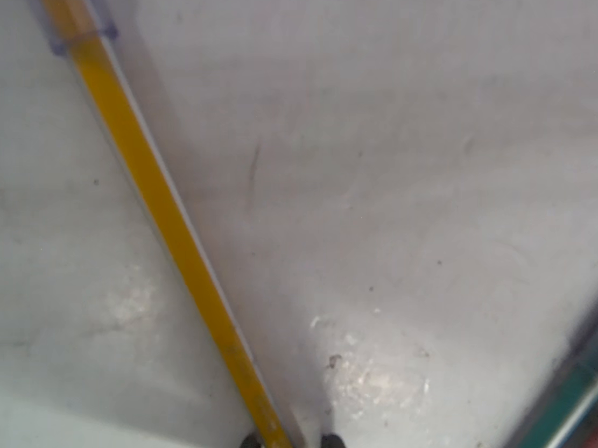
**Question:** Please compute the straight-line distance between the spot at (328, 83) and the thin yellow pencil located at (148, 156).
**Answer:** 32 mm

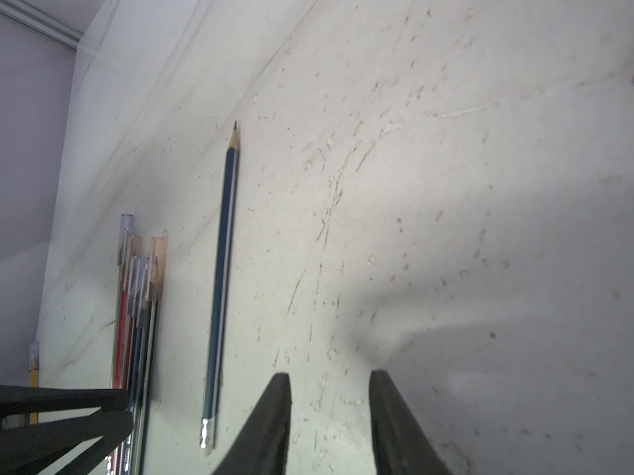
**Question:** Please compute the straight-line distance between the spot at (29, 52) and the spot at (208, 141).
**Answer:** 628 mm

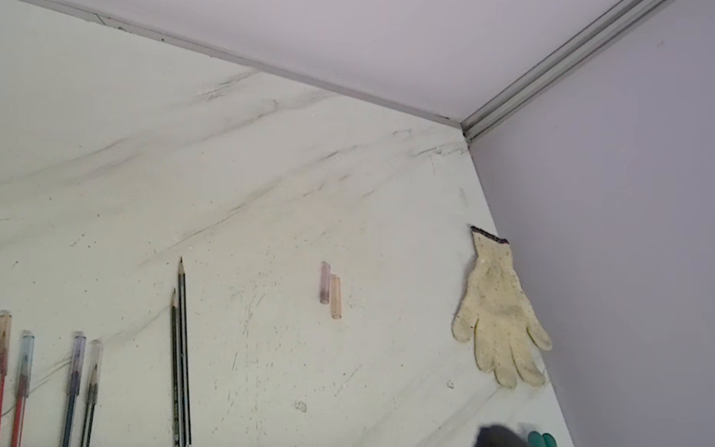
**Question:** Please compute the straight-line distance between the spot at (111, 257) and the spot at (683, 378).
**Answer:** 700 mm

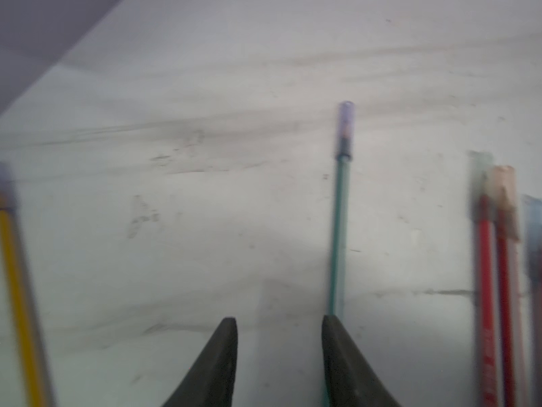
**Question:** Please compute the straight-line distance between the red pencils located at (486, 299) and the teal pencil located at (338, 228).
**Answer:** 82 mm

